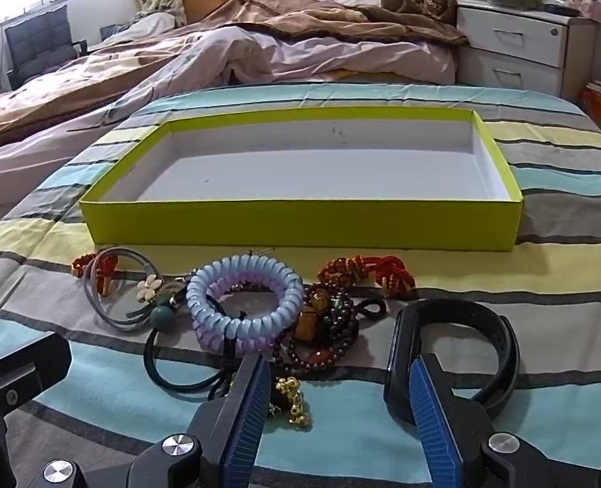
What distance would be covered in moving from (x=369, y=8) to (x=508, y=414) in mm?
1529

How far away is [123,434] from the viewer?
14.9 centimetres

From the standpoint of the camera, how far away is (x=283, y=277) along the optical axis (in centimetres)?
19.7

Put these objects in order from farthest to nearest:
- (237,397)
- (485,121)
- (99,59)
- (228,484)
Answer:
(99,59) > (485,121) > (237,397) > (228,484)

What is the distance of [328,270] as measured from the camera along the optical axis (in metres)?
0.21

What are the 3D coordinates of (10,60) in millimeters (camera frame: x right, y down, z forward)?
(-1900, -1197, 1989)

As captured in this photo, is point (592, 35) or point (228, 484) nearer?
point (228, 484)

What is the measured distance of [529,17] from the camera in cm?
96.6

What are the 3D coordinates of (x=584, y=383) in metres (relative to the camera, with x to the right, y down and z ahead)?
(0.121, 0.059, 0.139)

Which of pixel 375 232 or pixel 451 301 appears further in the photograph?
pixel 375 232

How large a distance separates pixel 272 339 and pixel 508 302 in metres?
0.12

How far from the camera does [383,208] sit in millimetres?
212

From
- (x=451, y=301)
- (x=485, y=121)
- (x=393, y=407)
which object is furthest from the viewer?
(x=485, y=121)

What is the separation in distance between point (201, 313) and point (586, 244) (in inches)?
8.78

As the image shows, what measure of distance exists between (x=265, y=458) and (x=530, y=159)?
0.989ft

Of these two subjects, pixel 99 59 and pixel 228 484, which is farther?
pixel 99 59

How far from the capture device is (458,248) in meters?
0.22

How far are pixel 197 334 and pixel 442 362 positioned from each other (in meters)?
0.11

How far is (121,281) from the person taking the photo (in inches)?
9.16

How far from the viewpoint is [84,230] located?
28.3cm

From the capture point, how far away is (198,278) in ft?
0.63

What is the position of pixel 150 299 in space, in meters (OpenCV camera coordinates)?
(-0.077, 0.028, 0.200)

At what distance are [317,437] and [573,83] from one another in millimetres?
1423
